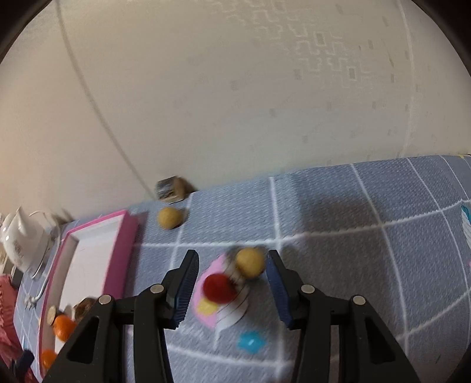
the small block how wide around 3.8 cm
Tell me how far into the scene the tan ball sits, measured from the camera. around 12.9 cm
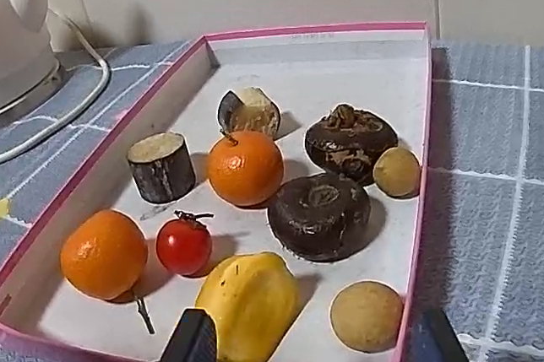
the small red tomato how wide around 2.7 cm
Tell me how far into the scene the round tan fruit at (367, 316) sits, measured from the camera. around 18.2 cm
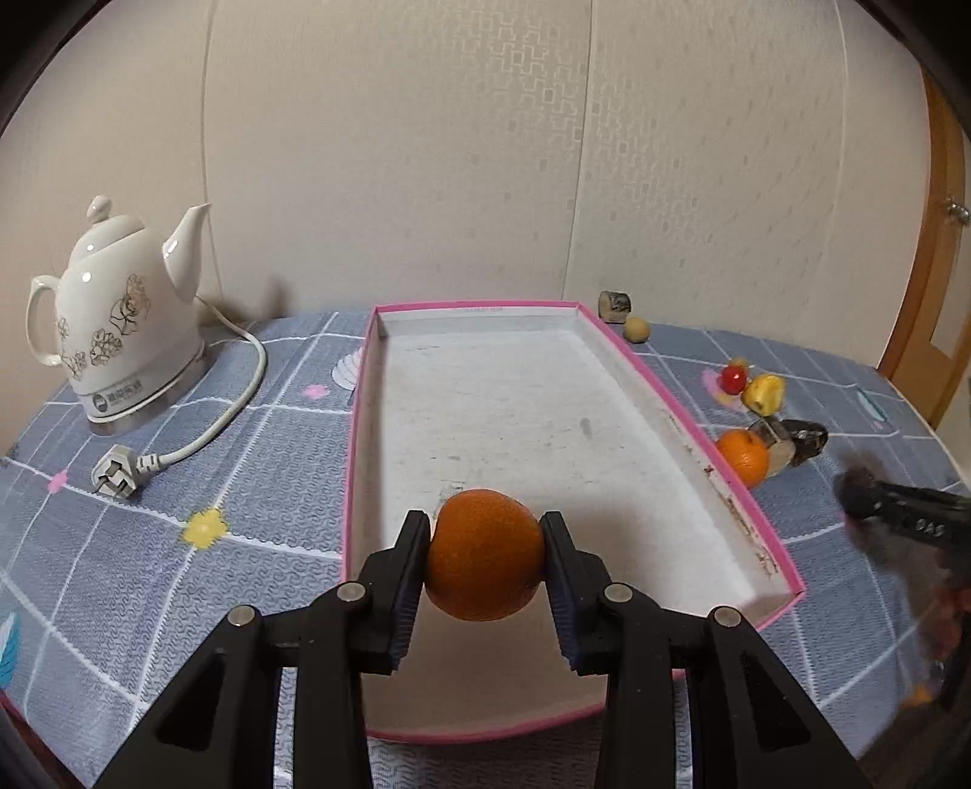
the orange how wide around 3.2 cm
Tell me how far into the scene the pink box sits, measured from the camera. around 23.4 cm
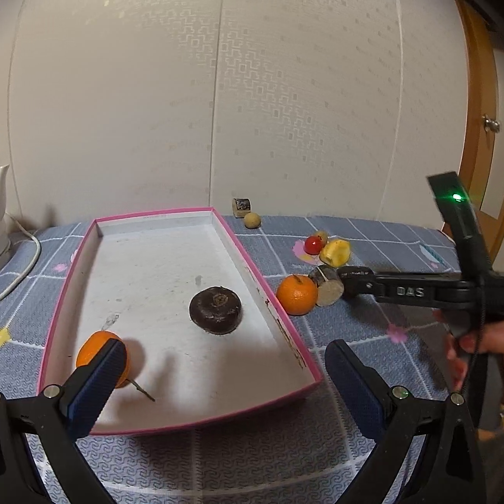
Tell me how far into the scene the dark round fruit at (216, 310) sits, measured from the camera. around 19.1 cm
